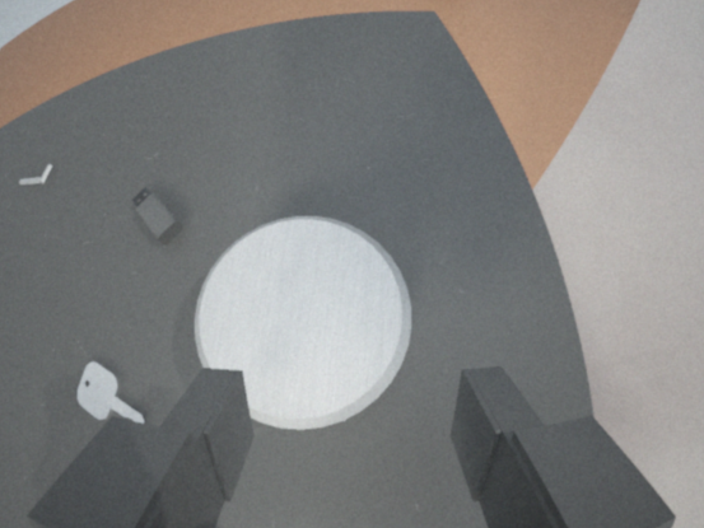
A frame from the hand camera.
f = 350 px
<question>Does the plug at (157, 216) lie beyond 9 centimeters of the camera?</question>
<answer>Yes.</answer>
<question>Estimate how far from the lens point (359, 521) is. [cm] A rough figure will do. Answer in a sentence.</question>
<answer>Seen from the camera, point (359, 521) lies at a depth of 12 centimeters.</answer>
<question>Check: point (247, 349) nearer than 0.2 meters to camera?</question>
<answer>Yes.</answer>
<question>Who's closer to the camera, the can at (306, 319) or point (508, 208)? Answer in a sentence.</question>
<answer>Comparing the can at (306, 319) with point (508, 208), the nearer to the camera is the can at (306, 319).</answer>
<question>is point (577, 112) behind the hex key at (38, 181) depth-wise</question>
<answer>Yes.</answer>
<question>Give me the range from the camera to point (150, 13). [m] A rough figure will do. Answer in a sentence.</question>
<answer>Relative to the camera, point (150, 13) sits at a depth of 1.75 meters.</answer>
